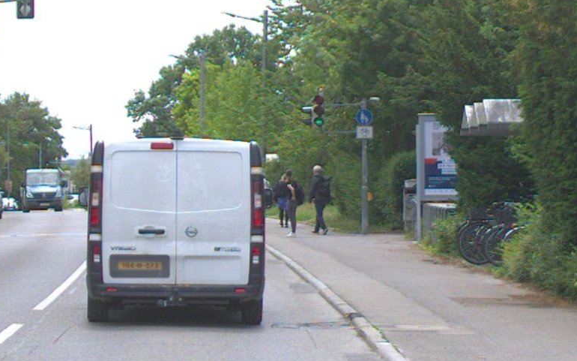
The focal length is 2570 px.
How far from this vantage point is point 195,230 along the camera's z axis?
25.6 meters

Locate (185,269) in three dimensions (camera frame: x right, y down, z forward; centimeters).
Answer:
(-103, 88, 2546)

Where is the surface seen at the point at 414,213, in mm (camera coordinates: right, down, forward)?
(3366, 879, 68951)

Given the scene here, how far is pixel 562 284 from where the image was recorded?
34891 mm

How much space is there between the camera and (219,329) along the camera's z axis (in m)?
26.4

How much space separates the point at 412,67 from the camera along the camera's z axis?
2710 inches

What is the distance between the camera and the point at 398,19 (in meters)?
68.7

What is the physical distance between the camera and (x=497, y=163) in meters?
48.2

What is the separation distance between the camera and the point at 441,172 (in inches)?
2354

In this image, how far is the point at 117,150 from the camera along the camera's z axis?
25.5 metres

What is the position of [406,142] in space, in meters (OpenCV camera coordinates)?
(3.23, -1.03, 70.35)

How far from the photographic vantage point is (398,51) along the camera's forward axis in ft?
226
